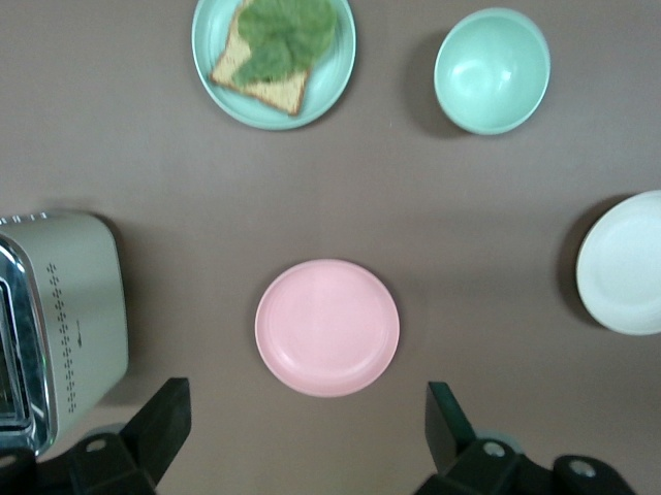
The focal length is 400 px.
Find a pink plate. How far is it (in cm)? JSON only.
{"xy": [325, 327], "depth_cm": 56.8}
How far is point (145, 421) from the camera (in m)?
0.118
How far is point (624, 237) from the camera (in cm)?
53.1
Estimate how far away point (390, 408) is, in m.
0.597
